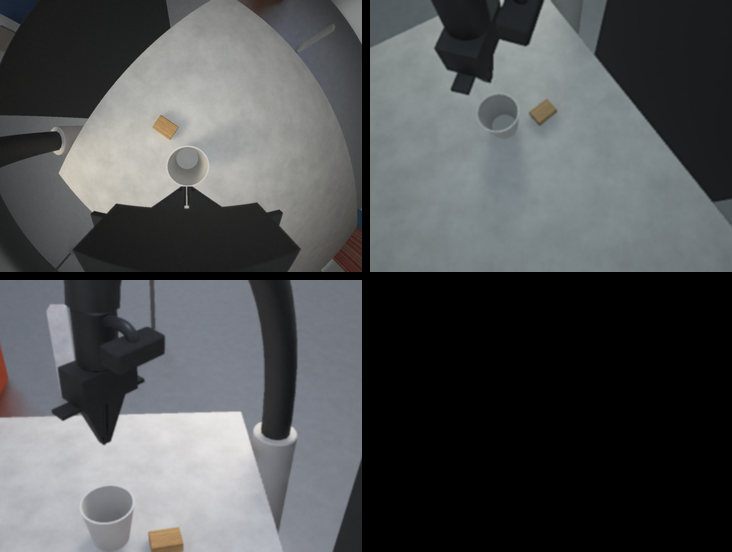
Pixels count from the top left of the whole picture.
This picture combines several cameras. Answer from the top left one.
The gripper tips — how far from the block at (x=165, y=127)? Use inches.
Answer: 7.6 inches
